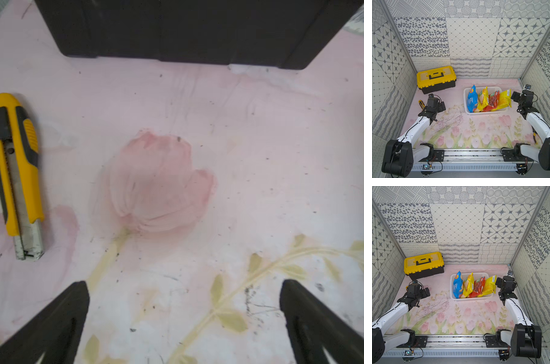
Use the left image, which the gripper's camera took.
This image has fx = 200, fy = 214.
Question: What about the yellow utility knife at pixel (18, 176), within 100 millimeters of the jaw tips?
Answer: nope

